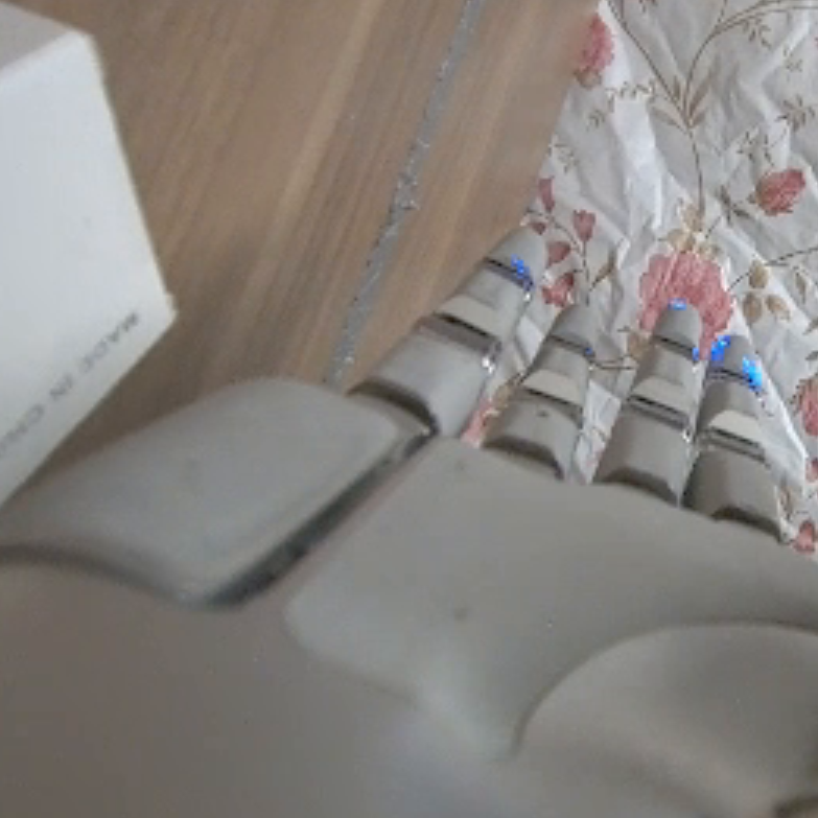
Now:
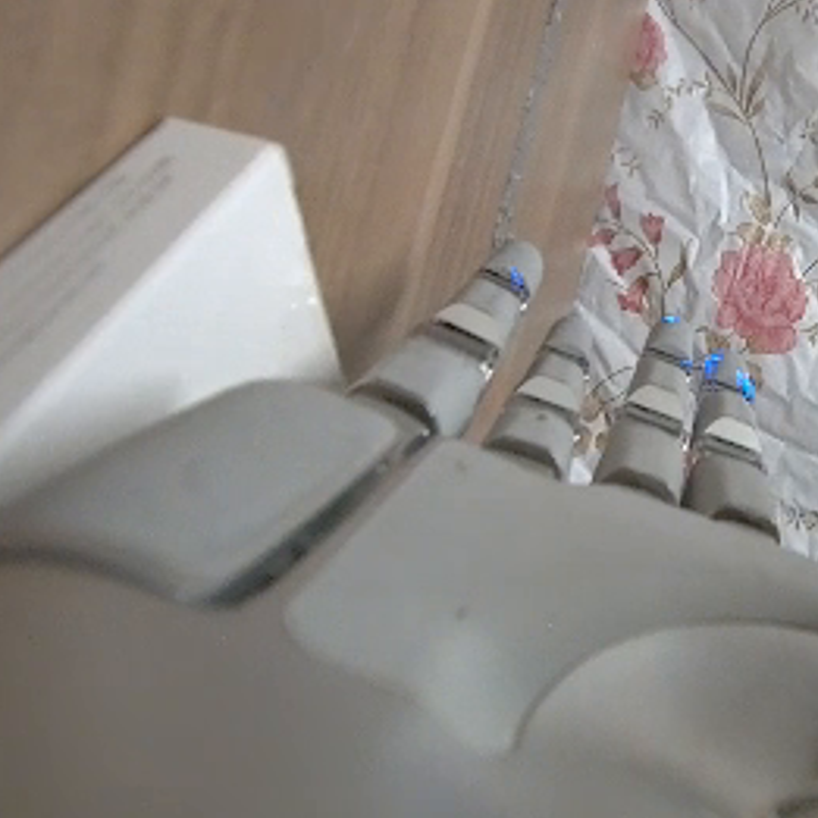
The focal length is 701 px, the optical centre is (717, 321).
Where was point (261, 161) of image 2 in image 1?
[62, 44]
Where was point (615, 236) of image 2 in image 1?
[545, 229]
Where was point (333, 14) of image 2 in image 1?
out of view
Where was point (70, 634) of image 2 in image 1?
on the gripper
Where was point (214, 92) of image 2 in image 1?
out of view
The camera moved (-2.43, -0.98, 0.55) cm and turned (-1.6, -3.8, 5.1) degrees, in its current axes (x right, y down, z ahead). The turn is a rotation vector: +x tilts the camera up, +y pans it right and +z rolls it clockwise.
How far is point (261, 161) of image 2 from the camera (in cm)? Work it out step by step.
In image 1: (62, 44)
Lens distortion: small, but non-square pixels can throw off triangulation
Depth ≈ 9.6 cm
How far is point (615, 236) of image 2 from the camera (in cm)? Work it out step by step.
In image 1: (545, 229)
Lens distortion: small
With the camera's turn undone = (545, 229) rotated by (1.6, 3.8, -5.1) degrees = (585, 224)
Shift in x = 585 - 615 = -30 px
Pixels from centre = 585 - 717 = -132 px
Depth = (focal length × move right - pixels from centre × move ahead) / shift = (701 × (-2.43) - (-132) × 0.55) / (-30) = (-1703.43 - (-72.6)) / (-30) = -1630.83 / (-30) = 54.4 cm
